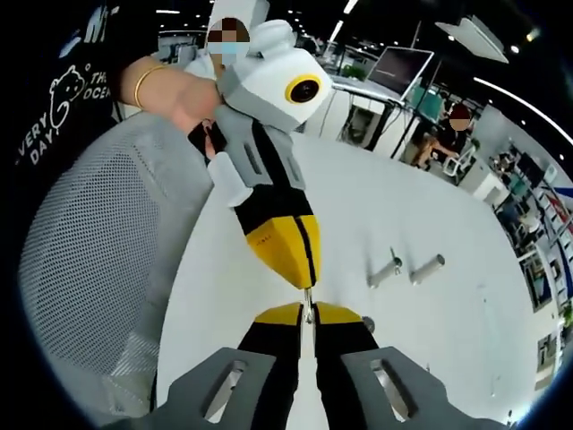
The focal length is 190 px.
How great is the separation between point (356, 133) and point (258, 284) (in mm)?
2576

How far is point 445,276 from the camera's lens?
10.42 inches

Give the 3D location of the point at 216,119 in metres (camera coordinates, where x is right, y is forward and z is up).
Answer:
(-0.051, 0.098, 0.061)

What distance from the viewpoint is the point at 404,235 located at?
31.3 cm

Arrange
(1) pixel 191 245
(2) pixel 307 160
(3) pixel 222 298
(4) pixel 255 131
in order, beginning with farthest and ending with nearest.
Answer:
1. (2) pixel 307 160
2. (1) pixel 191 245
3. (3) pixel 222 298
4. (4) pixel 255 131

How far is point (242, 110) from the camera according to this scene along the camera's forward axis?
0.363 feet

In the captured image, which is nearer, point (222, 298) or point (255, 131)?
point (255, 131)

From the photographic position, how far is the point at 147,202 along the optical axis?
192 millimetres

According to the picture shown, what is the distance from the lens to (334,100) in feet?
4.915

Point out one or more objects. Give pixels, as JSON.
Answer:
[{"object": "mesh chair", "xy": [99, 260]}, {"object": "thin cotter pin", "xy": [307, 303]}]

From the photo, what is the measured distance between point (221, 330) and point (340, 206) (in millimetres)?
263

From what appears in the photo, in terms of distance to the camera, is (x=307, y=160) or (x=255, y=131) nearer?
(x=255, y=131)

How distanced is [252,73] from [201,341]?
23.7 cm

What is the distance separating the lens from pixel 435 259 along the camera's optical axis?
209 mm

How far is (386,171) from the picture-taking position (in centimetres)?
46.1

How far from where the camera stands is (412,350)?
172 millimetres

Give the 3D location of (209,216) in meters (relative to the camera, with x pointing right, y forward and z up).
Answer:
(-0.129, 0.254, 0.003)

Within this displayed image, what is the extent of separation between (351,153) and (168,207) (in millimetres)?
443
